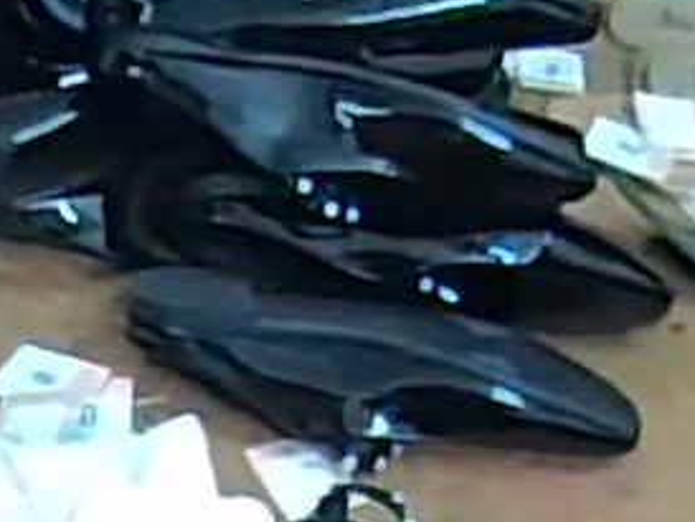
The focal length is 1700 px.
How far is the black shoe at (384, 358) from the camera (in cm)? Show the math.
Opposite edges: (126, 331), (641, 422)
True size across the view ≈ 24.4 cm
Size in pixels = √((641 − 126)² + (422 − 331)²) = 523 px
Distance from the camera = focal length × true size ÷ size in pixels = 1700 × 24.4 ÷ 523 = 79.3 cm
